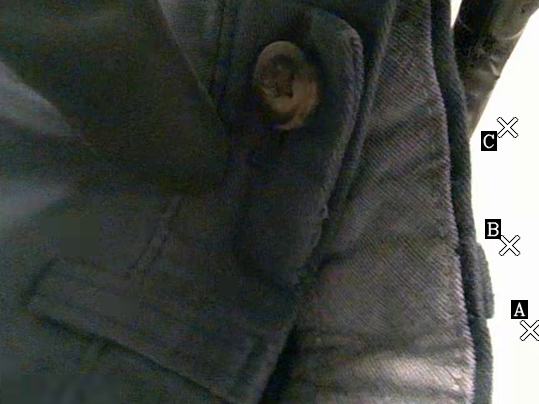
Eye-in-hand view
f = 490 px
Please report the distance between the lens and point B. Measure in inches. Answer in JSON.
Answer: {"estimate_in": 23.1}
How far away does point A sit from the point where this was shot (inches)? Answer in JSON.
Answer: {"estimate_in": 22.6}
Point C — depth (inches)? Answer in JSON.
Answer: {"estimate_in": 23.3}
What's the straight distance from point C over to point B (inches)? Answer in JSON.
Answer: {"estimate_in": 5.7}
